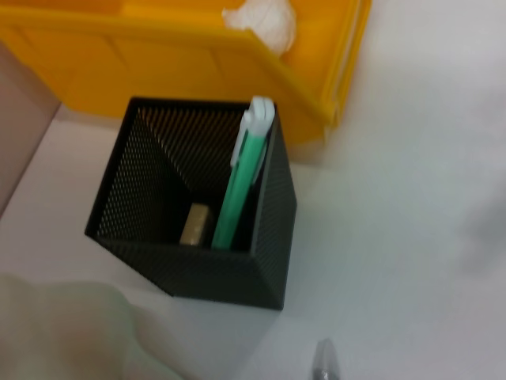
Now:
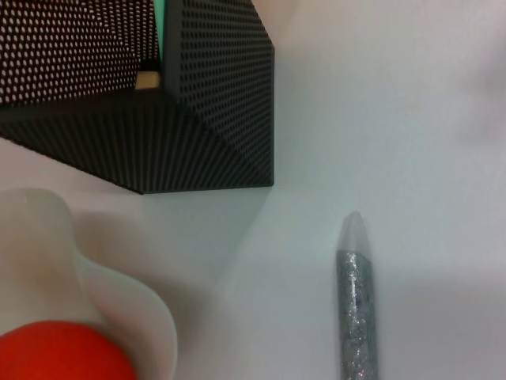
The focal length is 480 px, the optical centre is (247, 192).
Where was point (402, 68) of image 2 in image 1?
[390, 240]
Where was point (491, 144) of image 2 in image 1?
[448, 312]
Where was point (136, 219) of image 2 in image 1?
[165, 317]
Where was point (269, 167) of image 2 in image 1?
[282, 296]
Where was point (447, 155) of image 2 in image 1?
[416, 314]
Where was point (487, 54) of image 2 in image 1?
[452, 244]
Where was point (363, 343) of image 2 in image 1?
out of view
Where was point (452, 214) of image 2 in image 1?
[415, 360]
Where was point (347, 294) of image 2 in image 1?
out of view
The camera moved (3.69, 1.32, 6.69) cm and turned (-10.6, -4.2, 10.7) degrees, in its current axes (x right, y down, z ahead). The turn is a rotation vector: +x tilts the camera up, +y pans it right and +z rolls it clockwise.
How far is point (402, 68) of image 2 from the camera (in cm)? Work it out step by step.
Same point in image 1: (390, 240)
Lens distortion: small
Corrected for the turn = (390, 240) rotated by (10.6, 4.2, -10.7) degrees = (428, 120)
Disparity in y = 120 - 68 = 52 px
Pixels from centre = 120 - 192 = -72 px
Depth = (focal length * move down - pixels from centre * move ahead) / disparity = (480 * 1.32 - (-72) * 6.69) / 52 = (633.6 - (-481.68)) / 52 = 1115.28 / 52 = 21.4 cm
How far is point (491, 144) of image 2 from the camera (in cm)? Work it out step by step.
Same point in image 1: (448, 312)
Lens distortion: small
Corrected for the turn = (448, 312) rotated by (10.6, 4.2, -10.7) degrees = (497, 181)
Disparity in y = 181 - 144 = 37 px
Pixels from centre = 181 - 192 = -11 px
Depth = (focal length * move down - pixels from centre * move ahead) / disparity = (480 * 1.32 - (-11) * 6.69) / 37 = (633.6 - (-73.59)) / 37 = 707.19 / 37 = 19.1 cm
